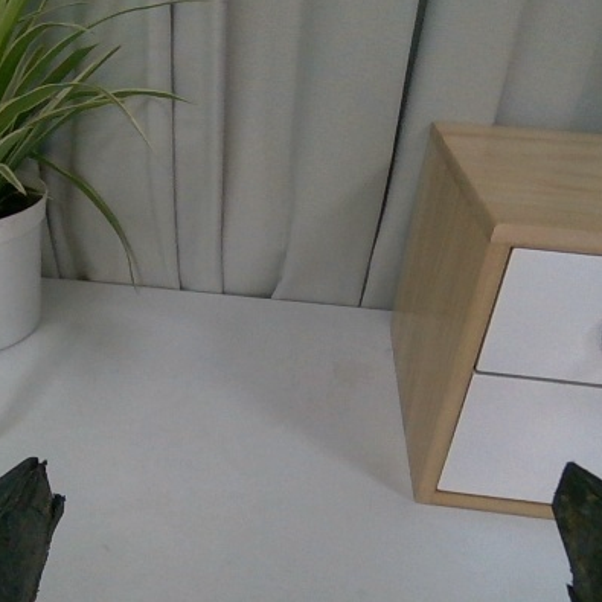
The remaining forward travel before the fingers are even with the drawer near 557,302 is 23.0 cm.
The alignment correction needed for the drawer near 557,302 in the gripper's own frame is 16.6 cm right and 7.0 cm down.
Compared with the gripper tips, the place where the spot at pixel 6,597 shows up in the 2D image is lower.
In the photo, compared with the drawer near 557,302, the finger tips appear lower.
